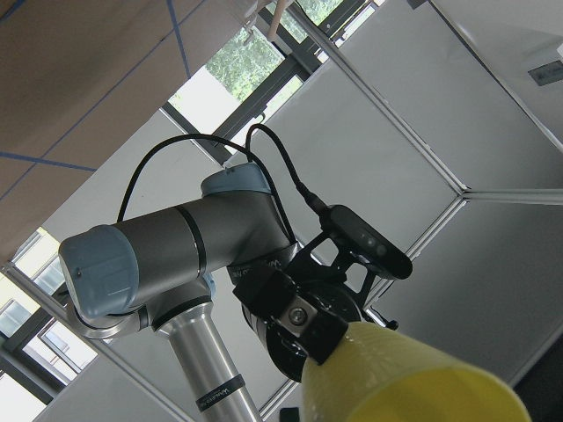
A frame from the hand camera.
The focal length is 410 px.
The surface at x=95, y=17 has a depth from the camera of 0.60 meters.
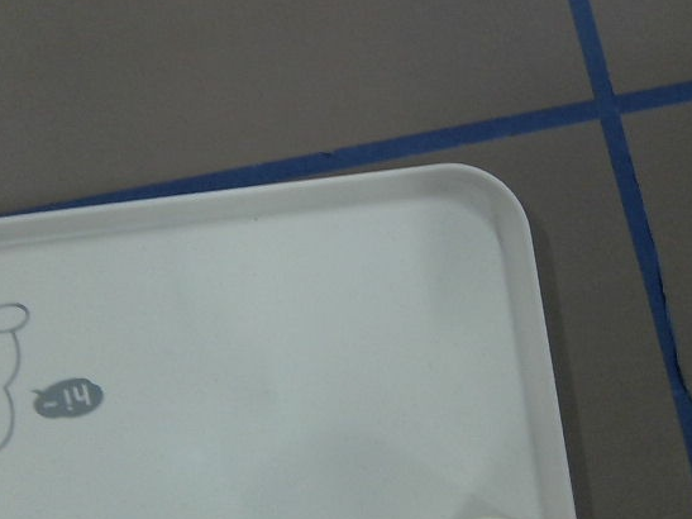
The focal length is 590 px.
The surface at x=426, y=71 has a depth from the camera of 0.27 meters.
